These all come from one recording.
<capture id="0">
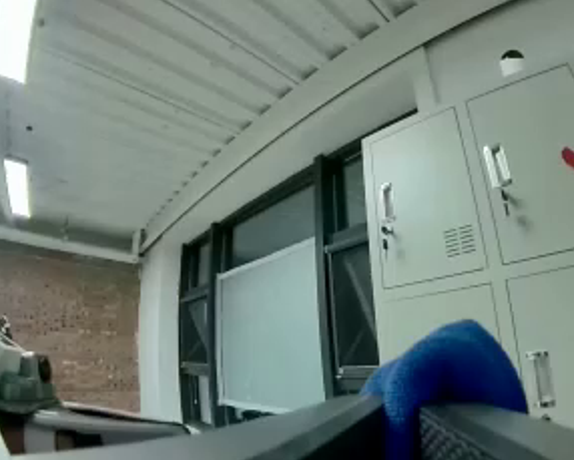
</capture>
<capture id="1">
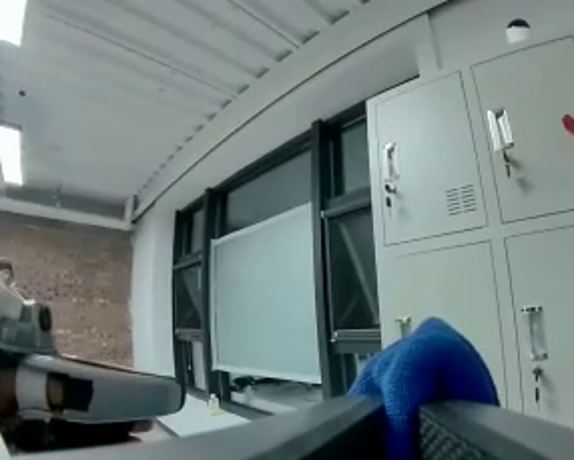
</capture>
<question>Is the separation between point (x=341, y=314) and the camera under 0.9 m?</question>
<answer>No</answer>
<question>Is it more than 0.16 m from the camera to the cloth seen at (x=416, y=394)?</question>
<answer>No</answer>
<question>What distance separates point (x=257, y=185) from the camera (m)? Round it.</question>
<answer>About 2.9 m</answer>
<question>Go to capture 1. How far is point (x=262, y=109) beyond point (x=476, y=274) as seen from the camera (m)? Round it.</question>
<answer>About 1.7 m</answer>
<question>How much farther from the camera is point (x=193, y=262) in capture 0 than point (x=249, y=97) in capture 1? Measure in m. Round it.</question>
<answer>1.6 m</answer>
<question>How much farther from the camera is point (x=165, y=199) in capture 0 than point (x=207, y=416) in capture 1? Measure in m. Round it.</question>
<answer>0.9 m</answer>
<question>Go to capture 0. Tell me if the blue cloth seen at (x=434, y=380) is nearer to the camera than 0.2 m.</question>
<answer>Yes</answer>
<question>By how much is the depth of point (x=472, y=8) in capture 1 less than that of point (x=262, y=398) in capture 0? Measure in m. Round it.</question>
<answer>1.2 m</answer>
